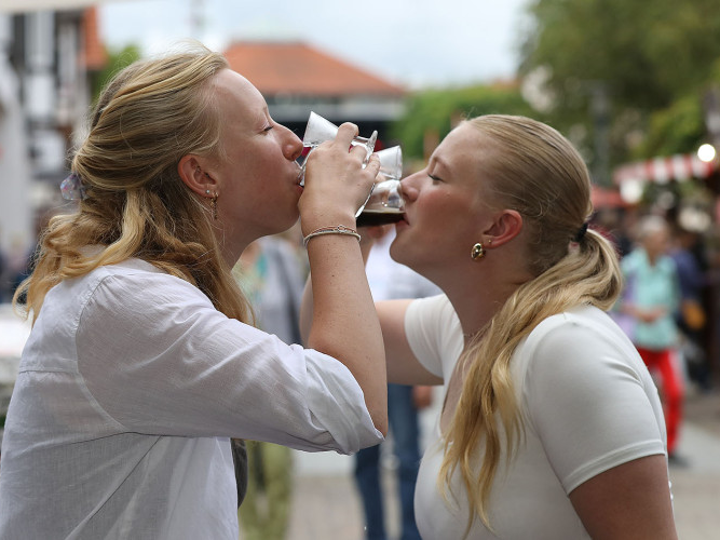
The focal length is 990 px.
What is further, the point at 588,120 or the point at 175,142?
the point at 588,120

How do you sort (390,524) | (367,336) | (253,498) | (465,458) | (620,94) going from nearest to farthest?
1. (367,336)
2. (465,458)
3. (253,498)
4. (390,524)
5. (620,94)

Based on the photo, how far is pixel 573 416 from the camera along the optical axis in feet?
6.23

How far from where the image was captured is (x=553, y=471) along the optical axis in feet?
6.53

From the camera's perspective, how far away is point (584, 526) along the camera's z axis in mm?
1952

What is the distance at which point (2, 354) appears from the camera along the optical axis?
505 centimetres

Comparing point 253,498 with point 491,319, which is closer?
point 491,319

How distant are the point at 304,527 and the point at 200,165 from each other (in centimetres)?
476

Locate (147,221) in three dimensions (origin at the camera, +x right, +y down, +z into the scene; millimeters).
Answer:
(-396, -89, 1835)

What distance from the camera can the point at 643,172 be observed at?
21009 millimetres

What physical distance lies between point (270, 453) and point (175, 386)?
3890 millimetres

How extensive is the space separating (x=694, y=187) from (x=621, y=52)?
53.1ft

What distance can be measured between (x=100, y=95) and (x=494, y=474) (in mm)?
1108

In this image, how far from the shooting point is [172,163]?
1.87 m

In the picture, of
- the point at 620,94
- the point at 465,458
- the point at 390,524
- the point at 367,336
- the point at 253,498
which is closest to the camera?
the point at 367,336

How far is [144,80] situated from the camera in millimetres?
1863

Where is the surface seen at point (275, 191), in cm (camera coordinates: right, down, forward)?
(-17, -15, 195)

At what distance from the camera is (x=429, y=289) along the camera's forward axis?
5432 mm

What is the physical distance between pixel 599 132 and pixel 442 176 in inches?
1165

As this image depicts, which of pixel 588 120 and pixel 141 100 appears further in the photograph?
pixel 588 120

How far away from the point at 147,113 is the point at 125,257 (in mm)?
283

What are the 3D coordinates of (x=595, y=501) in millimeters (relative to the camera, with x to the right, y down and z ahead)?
(446, 439, 1881)

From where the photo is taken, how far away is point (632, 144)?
4163cm
